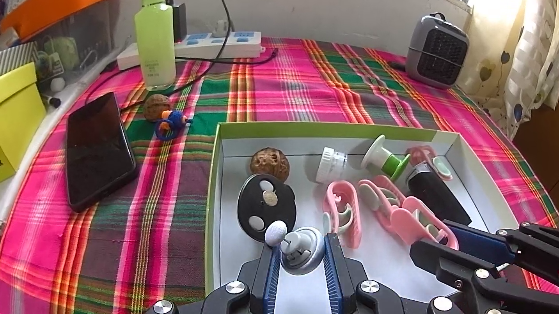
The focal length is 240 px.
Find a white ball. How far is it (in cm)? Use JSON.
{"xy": [275, 232], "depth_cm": 10.6}
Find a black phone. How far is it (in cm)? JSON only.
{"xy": [100, 155], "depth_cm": 16.3}
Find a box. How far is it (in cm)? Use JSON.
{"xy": [301, 306], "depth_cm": 12.7}
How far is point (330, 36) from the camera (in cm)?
51.3
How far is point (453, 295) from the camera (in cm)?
13.3
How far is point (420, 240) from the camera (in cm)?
12.1
